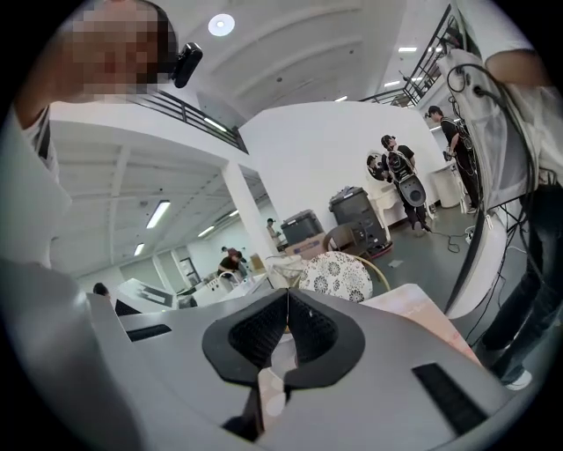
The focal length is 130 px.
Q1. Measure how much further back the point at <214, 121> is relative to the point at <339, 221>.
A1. 35 centimetres

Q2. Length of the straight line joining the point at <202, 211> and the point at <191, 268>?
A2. 304 centimetres

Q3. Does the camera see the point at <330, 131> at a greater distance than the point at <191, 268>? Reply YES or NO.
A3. NO

